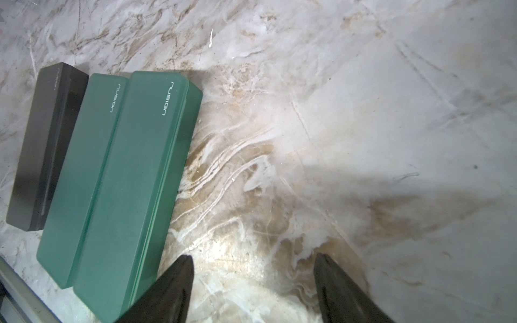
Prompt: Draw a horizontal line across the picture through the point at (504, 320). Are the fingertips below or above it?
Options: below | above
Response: above

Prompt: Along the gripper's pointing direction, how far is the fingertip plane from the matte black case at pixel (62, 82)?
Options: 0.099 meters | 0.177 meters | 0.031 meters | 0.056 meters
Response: 0.177 meters

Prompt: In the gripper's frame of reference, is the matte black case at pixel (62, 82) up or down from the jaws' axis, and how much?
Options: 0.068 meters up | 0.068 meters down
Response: 0.068 meters up

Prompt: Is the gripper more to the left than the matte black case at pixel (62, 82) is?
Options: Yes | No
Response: No

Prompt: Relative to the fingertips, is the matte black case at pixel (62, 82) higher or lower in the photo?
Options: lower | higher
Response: higher

